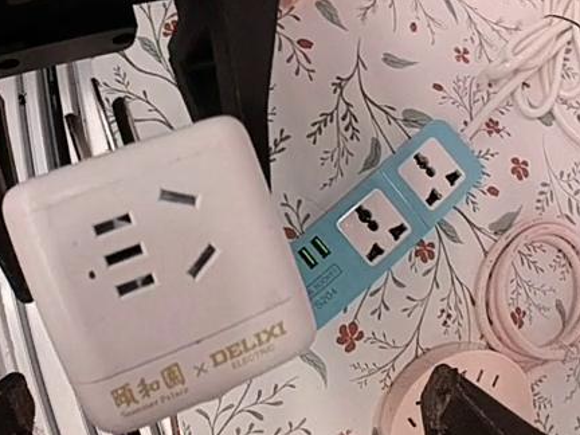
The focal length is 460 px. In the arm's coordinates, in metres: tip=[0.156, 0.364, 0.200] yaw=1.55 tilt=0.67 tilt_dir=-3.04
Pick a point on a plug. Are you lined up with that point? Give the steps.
Plug: at (153, 246)
Spot straight below the gripper: (227, 402)
Gap right in the picture ≈ -0.013 m
Gap up in the picture ≈ 0.035 m
Picture right, in the arm's axes = (cos(yaw), sin(yaw)) = (cos(1.55), sin(1.55)) = (0.021, 1.000)
Picture up, in the arm's axes = (-sin(yaw), cos(yaw)) = (-1.000, 0.021)
Move = gap right · picture right + gap up · picture up = -0.013 · (0.021, 1.000) + 0.035 · (-1.000, 0.021) = (-0.035, -0.012) m
New position = tip + move = (0.156, 0.364) + (-0.035, -0.012) = (0.121, 0.352) m
Distance to move = √((-0.035)² + (-0.012)²) = 0.037 m
Lined up (within 0.02 m)? 0.037 ≥ 0.02, so no
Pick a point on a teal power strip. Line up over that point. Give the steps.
Teal power strip: at (391, 210)
Spot straight below the gripper: (227, 402)
Gap right in the picture ≈ 0.082 m
Gap up in the picture ≈ 0.062 m
Picture right, in the arm's axes = (cos(yaw), sin(yaw)) = (cos(1.55), sin(1.55)) = (0.021, 1.000)
Picture up, in the arm's axes = (-sin(yaw), cos(yaw)) = (-1.000, 0.021)
Move = gap right · picture right + gap up · picture up = 0.082 · (0.021, 1.000) + 0.062 · (-1.000, 0.021) = (-0.060, 0.083) m
New position = tip + move = (0.156, 0.364) + (-0.060, 0.083) = (0.096, 0.447) m
Distance to move = √((-0.060)² + 0.083²) = 0.102 m
Lined up to begin with (within 0.02 m)? 0.102 ≥ 0.02, so no
